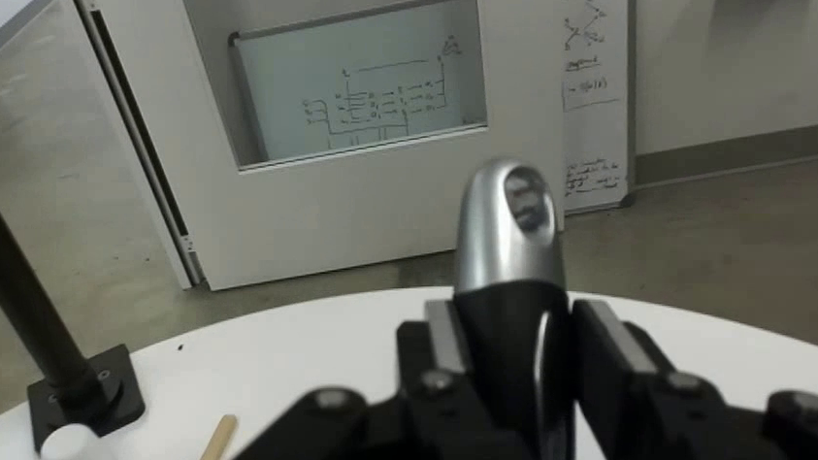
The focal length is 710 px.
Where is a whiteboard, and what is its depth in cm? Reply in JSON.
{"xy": [358, 80], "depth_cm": 169.6}
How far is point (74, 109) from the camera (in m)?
3.25
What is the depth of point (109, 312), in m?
1.93
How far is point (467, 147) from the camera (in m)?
1.73
